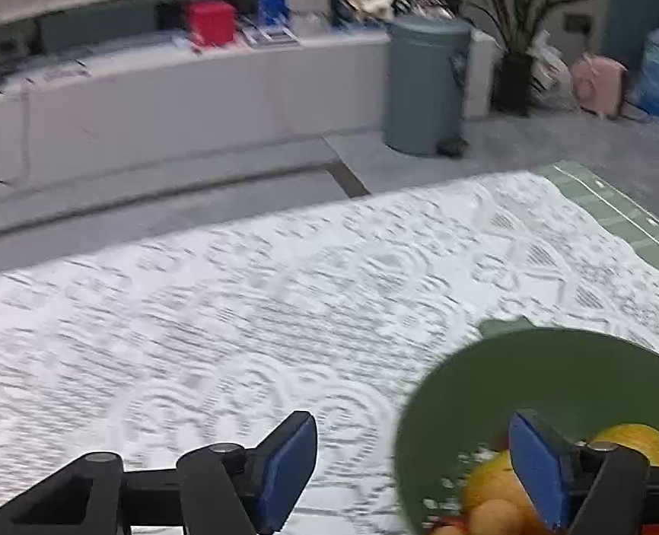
Query: how far away is the surface at x=620, y=361 from the camera in this shot
I need it in millimetres.
Result: around 308 mm
Query: Estimate how far from the lens the surface at x=495, y=149 is. I need it in millimetres.
Result: around 1765 mm
Query: Please report the distance between the lens and the surface at x=233, y=505. I need it in millimetres.
Result: around 83 mm
Query: How much farther into the scene does the surface at x=619, y=304 lie than the surface at x=149, y=454 (millimetres)?
Result: around 111 mm
